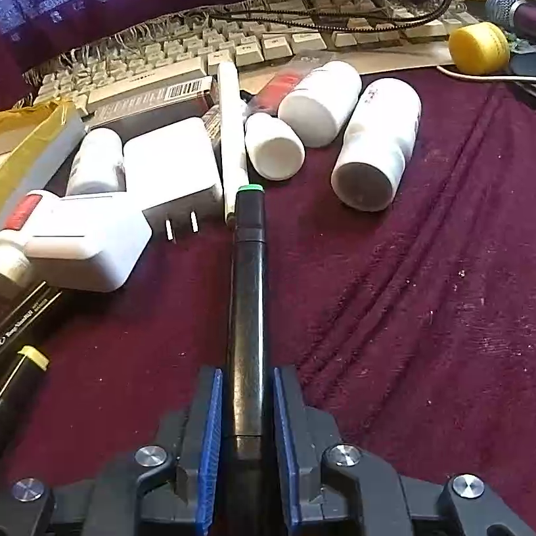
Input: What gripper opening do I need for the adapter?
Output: I'd put it at 4.6 cm.
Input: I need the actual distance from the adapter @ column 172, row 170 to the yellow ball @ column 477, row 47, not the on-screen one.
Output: Estimated: 23.2 cm.
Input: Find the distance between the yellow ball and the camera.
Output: Looks like 22.1 cm.
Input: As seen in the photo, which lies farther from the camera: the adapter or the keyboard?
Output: Farther: the keyboard
